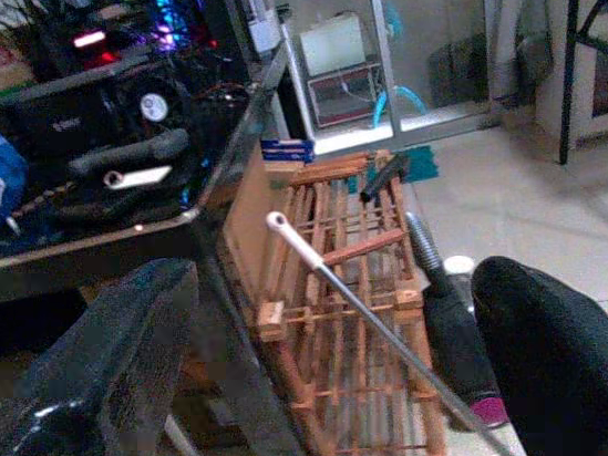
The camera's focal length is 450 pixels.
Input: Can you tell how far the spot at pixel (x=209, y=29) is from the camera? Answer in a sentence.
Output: I'd estimate 38.1 in.
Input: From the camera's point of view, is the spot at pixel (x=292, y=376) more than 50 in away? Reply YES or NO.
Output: NO
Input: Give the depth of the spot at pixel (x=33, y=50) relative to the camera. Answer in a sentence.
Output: It's roughly 41.8 in from the lens.
